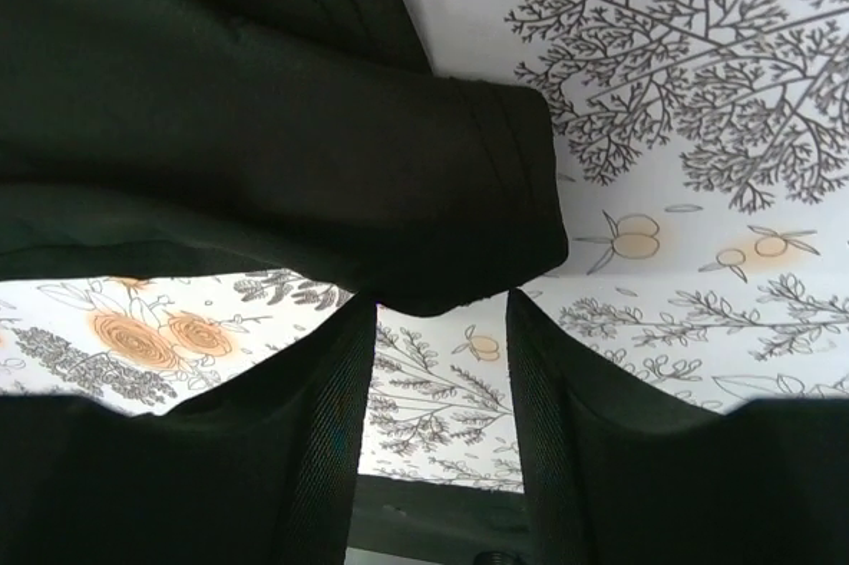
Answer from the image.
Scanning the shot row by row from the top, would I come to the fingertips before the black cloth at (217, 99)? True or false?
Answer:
False.
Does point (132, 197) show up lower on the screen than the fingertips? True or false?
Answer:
False.
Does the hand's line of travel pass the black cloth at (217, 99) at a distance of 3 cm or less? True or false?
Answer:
False.
